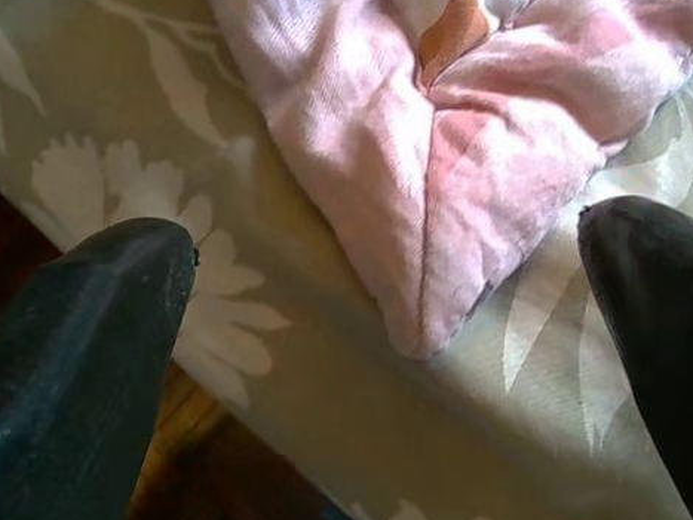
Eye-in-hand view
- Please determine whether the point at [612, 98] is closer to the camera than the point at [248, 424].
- Yep.
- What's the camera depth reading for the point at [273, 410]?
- The depth is 6.7 inches.
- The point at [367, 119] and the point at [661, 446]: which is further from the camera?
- The farther one is the point at [367, 119].
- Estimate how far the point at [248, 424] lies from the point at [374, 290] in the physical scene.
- 2.8 inches or so.
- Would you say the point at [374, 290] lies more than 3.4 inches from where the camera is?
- Yep.
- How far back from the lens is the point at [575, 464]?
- Roughly 5.0 inches.
